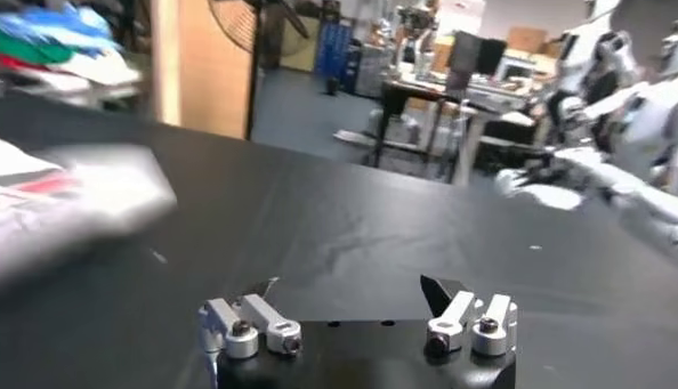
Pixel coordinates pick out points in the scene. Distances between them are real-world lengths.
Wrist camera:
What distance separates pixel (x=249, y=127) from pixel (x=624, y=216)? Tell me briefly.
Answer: distance from pixel (x=249, y=127) to pixel (x=624, y=216) is roughly 152 centimeters
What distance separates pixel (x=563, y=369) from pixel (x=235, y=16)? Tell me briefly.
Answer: distance from pixel (x=563, y=369) to pixel (x=235, y=16) is roughly 170 centimeters
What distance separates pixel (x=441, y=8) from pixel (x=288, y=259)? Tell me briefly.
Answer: distance from pixel (x=441, y=8) to pixel (x=288, y=259) is roughly 685 centimeters
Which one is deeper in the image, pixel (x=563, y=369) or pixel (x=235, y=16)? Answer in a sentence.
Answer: Between pixel (x=235, y=16) and pixel (x=563, y=369), the one lying at greater depth is pixel (x=235, y=16).
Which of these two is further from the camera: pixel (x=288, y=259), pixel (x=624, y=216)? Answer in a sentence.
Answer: Between pixel (x=288, y=259) and pixel (x=624, y=216), the greater distance from the camera belongs to pixel (x=624, y=216).
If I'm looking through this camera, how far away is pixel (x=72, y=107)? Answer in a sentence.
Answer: From where the picture was taken, pixel (x=72, y=107) is about 65 centimeters away.
